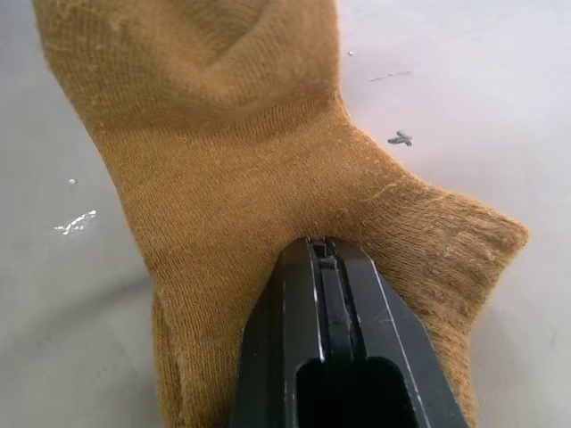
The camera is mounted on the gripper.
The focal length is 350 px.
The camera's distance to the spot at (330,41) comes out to 0.095m.
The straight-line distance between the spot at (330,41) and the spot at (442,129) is 0.066m.
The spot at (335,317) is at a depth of 0.064m.
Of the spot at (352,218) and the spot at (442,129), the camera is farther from the spot at (442,129).
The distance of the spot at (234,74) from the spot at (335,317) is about 0.065m.
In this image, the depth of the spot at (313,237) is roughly 0.095m.
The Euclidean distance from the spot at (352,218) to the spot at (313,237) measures 0.012m.
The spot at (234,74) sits 0.091m from the camera.
